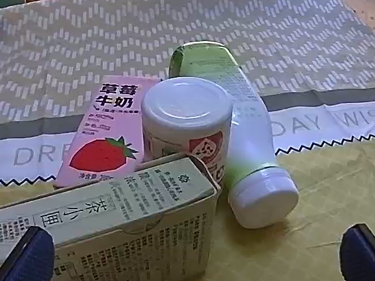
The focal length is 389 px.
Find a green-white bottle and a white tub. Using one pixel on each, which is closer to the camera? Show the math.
Green-white bottle: pixel (247, 143), depth ~ 23.4 cm
White tub: pixel (187, 124), depth ~ 18.1 cm
Comparison: 18.1 < 23.4
Answer: white tub
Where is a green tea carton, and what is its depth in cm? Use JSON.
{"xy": [102, 238], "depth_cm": 14.7}
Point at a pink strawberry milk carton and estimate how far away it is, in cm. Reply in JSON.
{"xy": [111, 134], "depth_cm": 24.3}
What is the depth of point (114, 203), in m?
0.16
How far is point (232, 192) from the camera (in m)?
0.23
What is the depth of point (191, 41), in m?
0.43
